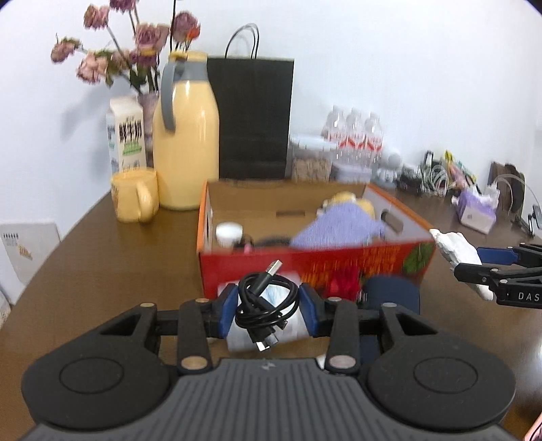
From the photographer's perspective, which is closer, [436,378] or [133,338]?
[436,378]

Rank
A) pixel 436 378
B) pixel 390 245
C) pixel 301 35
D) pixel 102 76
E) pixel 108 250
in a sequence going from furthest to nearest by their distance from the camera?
1. pixel 301 35
2. pixel 102 76
3. pixel 108 250
4. pixel 390 245
5. pixel 436 378

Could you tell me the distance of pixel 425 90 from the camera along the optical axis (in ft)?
2.21

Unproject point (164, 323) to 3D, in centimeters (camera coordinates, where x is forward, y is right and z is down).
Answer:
(9.0, -4.2, 3.9)

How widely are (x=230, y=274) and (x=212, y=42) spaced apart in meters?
0.63

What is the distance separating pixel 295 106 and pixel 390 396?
0.73 meters

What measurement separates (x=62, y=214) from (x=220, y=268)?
827 mm

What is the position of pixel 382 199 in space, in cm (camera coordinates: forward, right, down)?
(44.6, 21.5, -5.2)

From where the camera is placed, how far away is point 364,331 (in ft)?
0.31

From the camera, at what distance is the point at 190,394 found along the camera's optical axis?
46 mm

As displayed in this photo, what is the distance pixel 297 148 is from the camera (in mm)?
594

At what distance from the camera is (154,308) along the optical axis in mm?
91

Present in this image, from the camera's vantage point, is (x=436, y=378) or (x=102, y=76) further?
(x=102, y=76)

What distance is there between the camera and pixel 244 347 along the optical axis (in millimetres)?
212

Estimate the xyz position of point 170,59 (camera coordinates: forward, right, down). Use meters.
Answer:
(0.360, -0.180, -0.303)

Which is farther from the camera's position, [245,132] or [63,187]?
[63,187]

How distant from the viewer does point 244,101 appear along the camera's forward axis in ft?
1.79

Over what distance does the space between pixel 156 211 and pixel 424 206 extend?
27.30 inches

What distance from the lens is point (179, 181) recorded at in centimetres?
46.1

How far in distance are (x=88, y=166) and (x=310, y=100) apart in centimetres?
71.4

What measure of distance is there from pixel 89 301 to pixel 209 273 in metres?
0.17

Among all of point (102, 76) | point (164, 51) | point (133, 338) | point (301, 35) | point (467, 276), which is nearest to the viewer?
point (133, 338)

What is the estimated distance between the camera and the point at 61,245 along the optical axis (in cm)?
33.2
